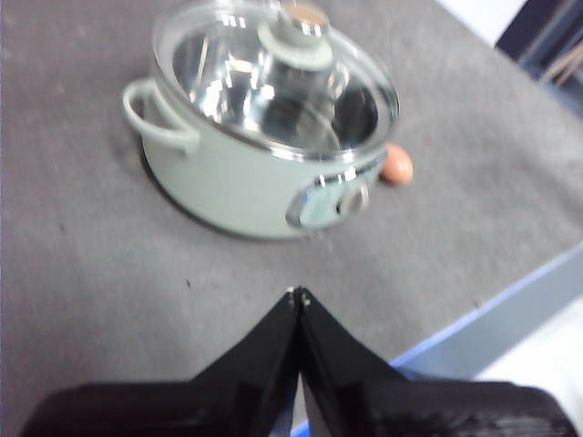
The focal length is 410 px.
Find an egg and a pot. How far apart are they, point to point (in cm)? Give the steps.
Egg: at (396, 165), depth ≈ 54.9 cm
Pot: at (237, 173), depth ≈ 33.8 cm
Gap across the image ≈ 18.4 cm
Depth gap = 54.9 - 33.8 = 21.1 cm
Straight-line distance = √(gap across the image² + depth gap²) = √(18.4² + 21.1²) = 28.0 cm
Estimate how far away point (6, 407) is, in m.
0.285
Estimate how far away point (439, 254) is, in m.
0.508
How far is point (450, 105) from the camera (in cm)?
74.7
